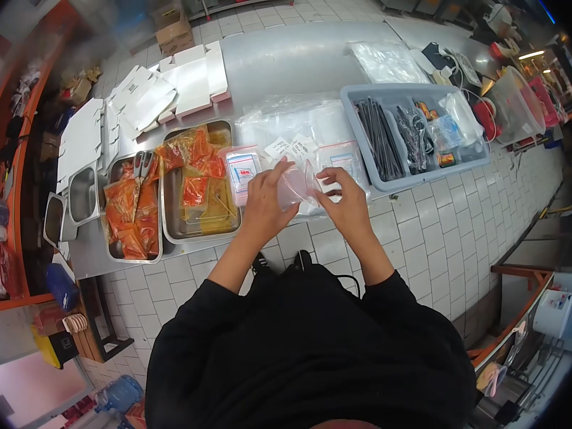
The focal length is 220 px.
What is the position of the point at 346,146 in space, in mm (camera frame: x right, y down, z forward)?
(155, -171, 525)

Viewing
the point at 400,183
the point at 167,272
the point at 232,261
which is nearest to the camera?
the point at 232,261

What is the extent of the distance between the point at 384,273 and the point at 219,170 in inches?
17.84

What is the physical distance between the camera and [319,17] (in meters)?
1.542

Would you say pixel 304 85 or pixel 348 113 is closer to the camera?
pixel 348 113

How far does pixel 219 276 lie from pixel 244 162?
0.872ft

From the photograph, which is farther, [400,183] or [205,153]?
[205,153]

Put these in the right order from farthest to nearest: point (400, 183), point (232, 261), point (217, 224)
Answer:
point (217, 224), point (400, 183), point (232, 261)

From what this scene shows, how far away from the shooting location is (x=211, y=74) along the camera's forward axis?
22.63 inches

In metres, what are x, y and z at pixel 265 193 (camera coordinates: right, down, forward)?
(-0.033, -0.034, 0.361)

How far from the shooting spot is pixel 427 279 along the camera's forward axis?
1354 mm

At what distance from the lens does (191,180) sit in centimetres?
54.2

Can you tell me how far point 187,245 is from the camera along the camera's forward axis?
530 millimetres

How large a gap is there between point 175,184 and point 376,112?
57.7 centimetres

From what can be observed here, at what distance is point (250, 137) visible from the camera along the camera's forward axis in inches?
20.95

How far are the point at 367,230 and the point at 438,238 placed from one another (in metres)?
1.481

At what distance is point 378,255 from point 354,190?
0.388ft

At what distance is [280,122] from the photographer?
557mm

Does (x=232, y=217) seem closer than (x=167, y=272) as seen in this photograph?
Yes

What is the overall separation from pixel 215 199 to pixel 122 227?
283mm

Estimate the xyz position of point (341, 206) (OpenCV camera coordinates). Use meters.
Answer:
(0.090, -0.012, 0.352)

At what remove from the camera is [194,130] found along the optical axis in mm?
521

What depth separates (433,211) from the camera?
4.653 ft
